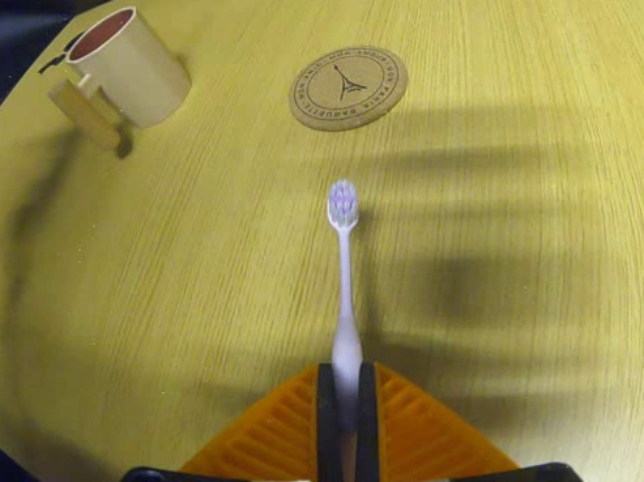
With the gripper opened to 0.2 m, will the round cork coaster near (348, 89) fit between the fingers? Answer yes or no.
Yes.
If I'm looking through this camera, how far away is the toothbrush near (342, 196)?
19.6 cm.
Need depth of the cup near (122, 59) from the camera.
30.1 cm.
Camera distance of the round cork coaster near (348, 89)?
30.4 cm.
